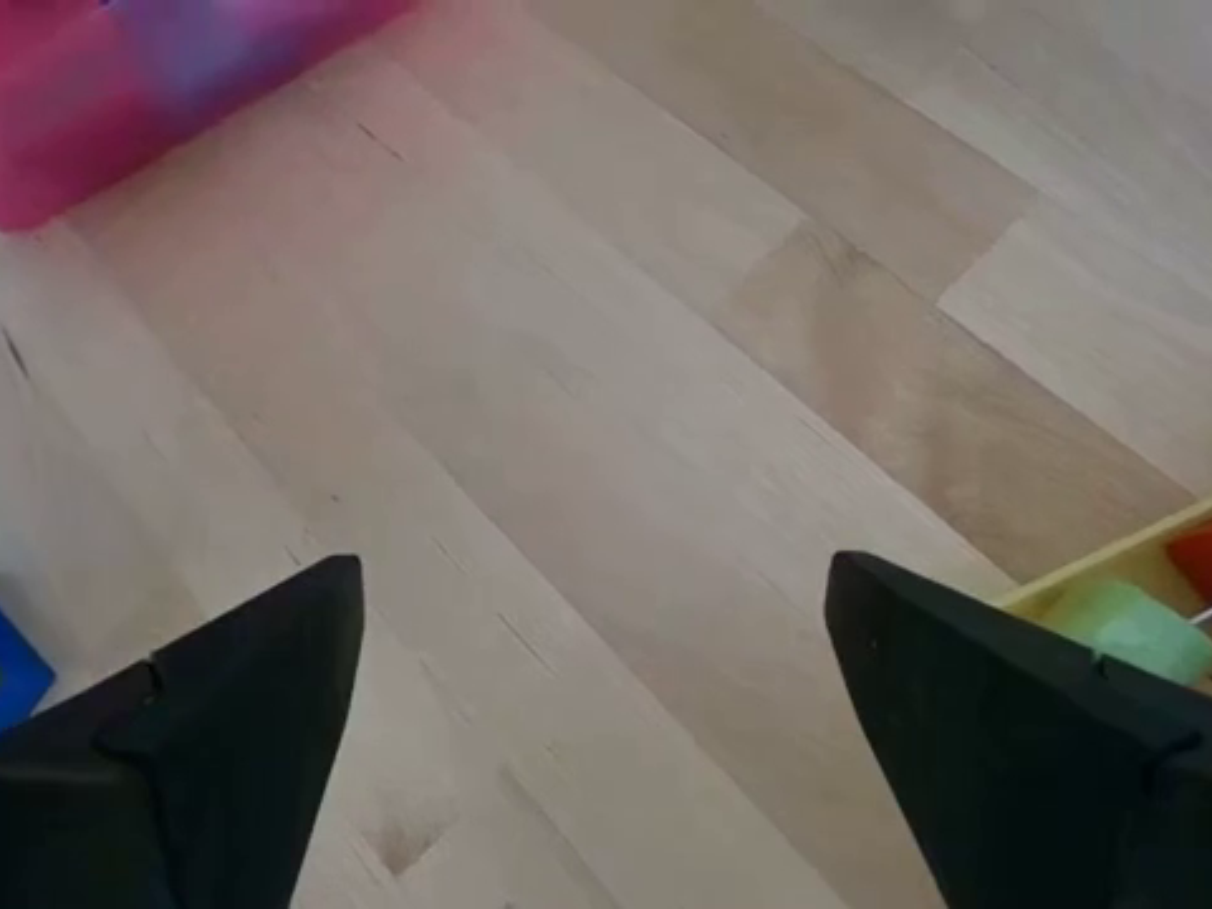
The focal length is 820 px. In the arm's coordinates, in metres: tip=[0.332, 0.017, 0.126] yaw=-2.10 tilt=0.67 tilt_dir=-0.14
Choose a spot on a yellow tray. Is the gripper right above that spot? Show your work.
Yellow tray: at (1129, 559)
Spot straight below the gripper: (708, 637)
Offset right in the image ≈ 0.107 m
Offset up in the image ≈ 0.019 m
Image right, in the arm's axes = (cos(yaw), sin(yaw)) = (cos(-2.10), sin(-2.10)) = (-0.505, -0.863)
Image up, in the arm's axes = (-sin(yaw), cos(yaw)) = (0.863, -0.505)
Move = offset right * image right + offset up * image up = 0.107 * (-0.505, -0.863) + 0.019 * (0.863, -0.505) = (-0.038, -0.102) m
Target = tip + move = (0.332, 0.017) + (-0.038, -0.102) = (0.294, -0.085) m
Length of the move = sqrt((-0.038)^2 + (-0.102)^2) = 0.109 m
Lined up (within 0.02 m)? 0.109 >= 0.02, so no
